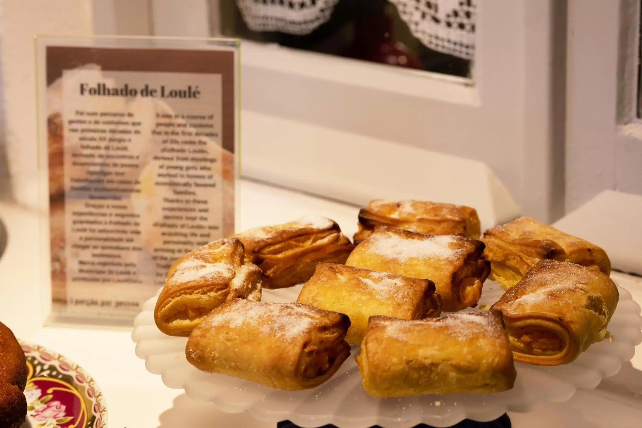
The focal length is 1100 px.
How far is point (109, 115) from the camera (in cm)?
81.5
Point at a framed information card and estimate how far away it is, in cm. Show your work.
Position in the image: (132, 163)
Opposite edges: (101, 318), (159, 38)
Span in pixels = sqrt((159 - 101)**2 + (318 - 38)**2) = 286 px
Actual span ~ 21.2 cm
Depth = focal length * actual span / span in pixels = 1100 * 21.2 / 286 = 81.5 cm
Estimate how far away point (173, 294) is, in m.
0.668
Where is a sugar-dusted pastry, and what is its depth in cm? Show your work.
Position in the image: (271, 343)
Opposite edges: (187, 341), (349, 346)
Span in pixels = sqrt((349 - 187)**2 + (346 - 341)**2) = 162 px
Actual span ~ 9.1 cm
Depth = focal length * actual span / span in pixels = 1100 * 9.1 / 162 = 61.8 cm
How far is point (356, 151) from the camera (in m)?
1.112
